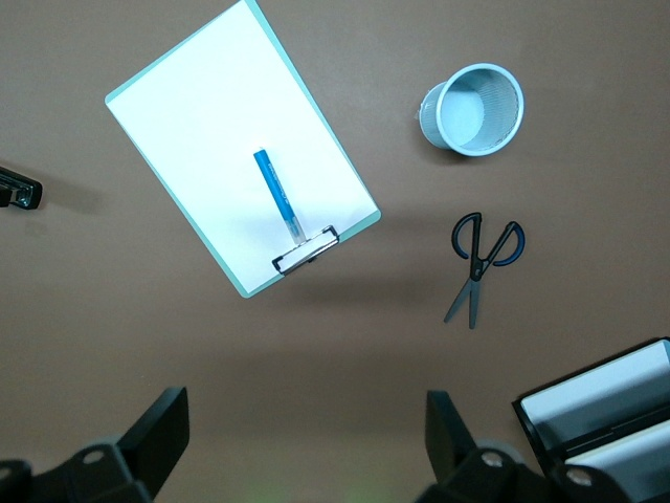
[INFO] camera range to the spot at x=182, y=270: 55.3 cm
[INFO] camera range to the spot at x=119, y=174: 52.1 cm
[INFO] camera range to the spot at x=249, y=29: 47.9 cm
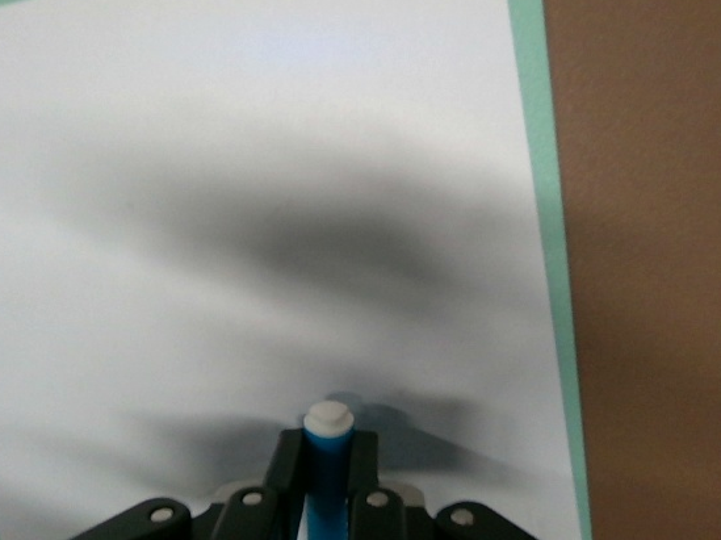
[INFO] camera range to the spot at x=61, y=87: 15.5 cm
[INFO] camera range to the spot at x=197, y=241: 16.3 cm
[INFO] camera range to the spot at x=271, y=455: 17.6 cm
